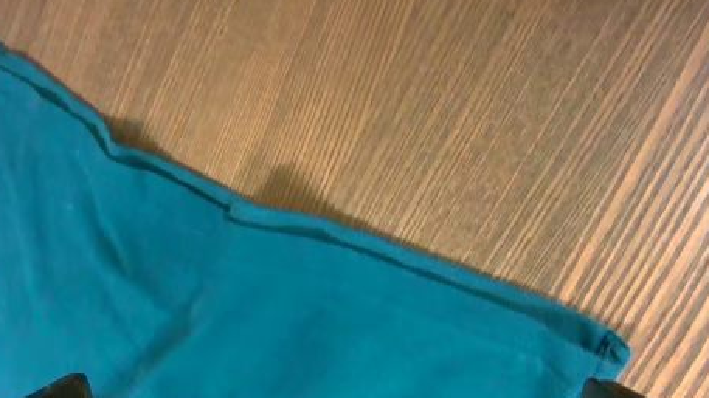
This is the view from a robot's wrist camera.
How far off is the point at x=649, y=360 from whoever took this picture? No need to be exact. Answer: ~216 mm.
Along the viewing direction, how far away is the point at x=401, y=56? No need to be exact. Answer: ~255 mm.
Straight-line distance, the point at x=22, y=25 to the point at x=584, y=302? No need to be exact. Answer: ~391 mm.
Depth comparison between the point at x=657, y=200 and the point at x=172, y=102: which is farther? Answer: The point at x=172, y=102.
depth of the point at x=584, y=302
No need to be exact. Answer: ~225 mm.
